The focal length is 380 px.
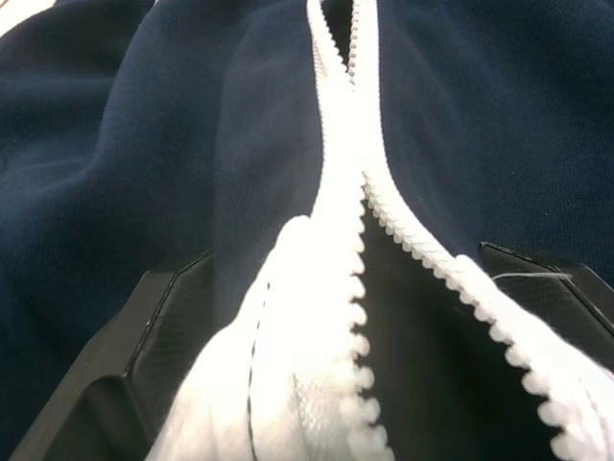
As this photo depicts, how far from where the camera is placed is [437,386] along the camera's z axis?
77mm

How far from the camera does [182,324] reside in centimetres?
7.1

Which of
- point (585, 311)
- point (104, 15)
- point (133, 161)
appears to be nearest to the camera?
point (585, 311)

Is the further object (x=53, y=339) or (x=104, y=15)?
(x=104, y=15)

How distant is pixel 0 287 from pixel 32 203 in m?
0.020

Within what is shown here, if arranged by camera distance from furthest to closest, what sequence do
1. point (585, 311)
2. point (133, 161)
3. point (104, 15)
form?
point (104, 15) > point (133, 161) > point (585, 311)

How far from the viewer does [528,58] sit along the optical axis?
12.4cm

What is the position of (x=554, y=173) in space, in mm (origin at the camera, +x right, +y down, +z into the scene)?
(73, -17, 111)

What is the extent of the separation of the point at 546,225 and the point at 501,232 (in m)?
0.014

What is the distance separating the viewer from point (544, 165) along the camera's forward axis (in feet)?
0.371

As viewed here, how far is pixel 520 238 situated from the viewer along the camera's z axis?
0.104m

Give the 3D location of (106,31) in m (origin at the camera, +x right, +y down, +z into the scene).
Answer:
(-0.076, -0.076, 0.141)

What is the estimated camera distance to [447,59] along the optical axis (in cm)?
12.5

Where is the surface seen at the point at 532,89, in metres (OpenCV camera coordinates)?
(0.074, -0.047, 0.123)

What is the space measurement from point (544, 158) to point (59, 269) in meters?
0.136

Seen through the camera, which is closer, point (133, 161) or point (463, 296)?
point (463, 296)

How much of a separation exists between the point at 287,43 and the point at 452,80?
0.055 metres

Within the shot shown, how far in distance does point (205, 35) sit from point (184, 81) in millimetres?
22

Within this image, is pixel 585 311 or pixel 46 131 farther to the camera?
pixel 46 131

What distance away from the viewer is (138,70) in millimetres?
113

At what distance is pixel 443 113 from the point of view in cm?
11.6

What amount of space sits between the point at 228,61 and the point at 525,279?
11.4 cm

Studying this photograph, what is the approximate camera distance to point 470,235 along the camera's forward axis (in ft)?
0.322
